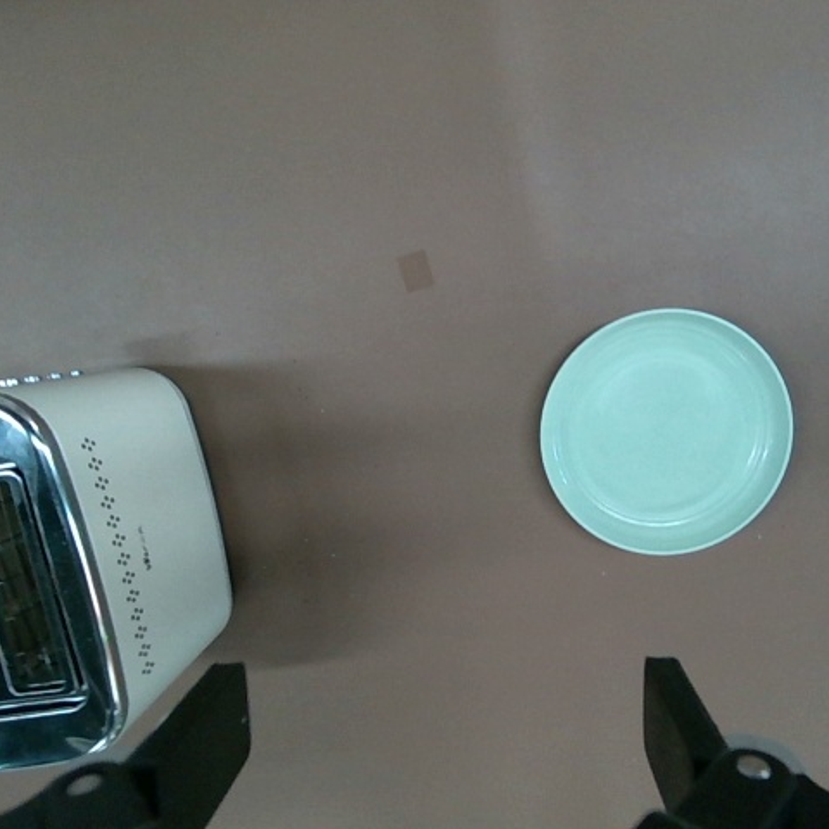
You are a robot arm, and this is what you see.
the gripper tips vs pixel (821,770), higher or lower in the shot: Higher
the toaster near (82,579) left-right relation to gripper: Left
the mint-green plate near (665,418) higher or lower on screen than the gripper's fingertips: Higher
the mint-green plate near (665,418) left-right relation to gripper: Right
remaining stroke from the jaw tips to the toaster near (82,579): 243 mm
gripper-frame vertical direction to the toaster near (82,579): Down
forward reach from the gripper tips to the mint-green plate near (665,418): 388 mm
